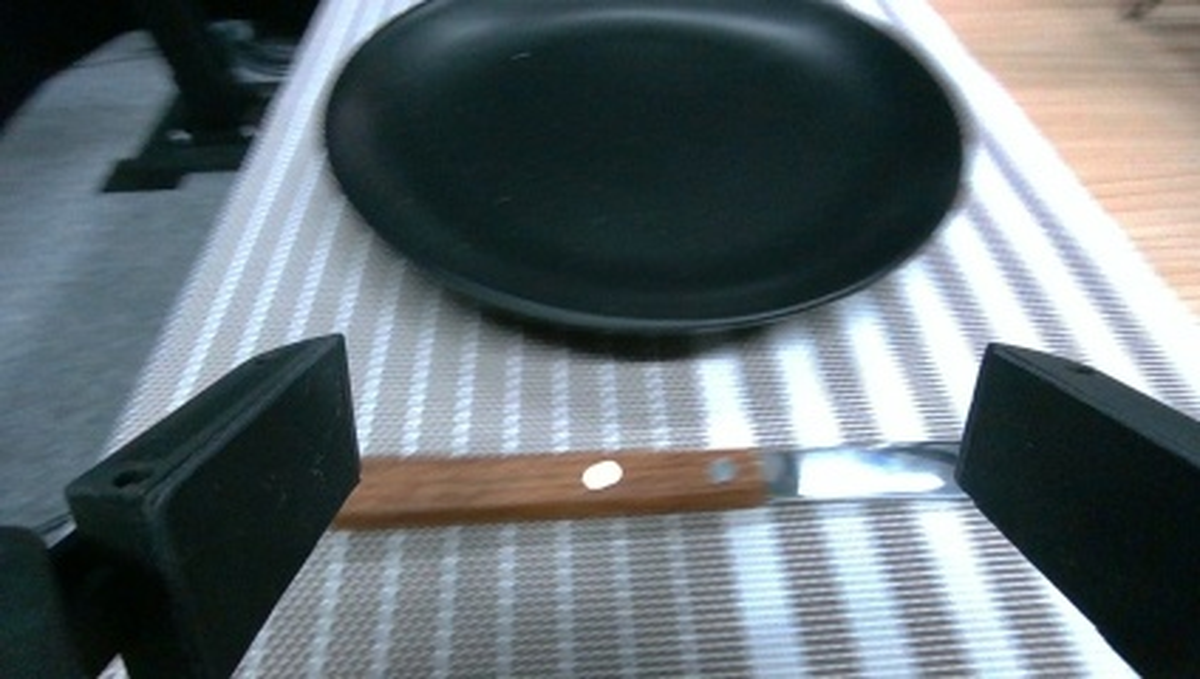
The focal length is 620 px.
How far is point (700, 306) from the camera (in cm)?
16.0
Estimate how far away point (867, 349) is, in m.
0.173
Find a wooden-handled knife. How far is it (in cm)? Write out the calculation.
Position in the image: (638, 479)
Endpoints: (647, 452), (649, 514)
Apparent size = sqrt((649 - 647)**2 + (514 - 452)**2) = 62 px
Physical size ~ 1.4 cm
Distance from the camera = focal length * physical size / apparent size = 620 * 1.4 / 62 = 14.0 cm
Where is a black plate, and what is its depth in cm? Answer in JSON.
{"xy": [643, 140], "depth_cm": 22.6}
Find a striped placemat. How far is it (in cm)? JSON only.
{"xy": [425, 383], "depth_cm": 16.5}
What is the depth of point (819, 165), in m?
0.214
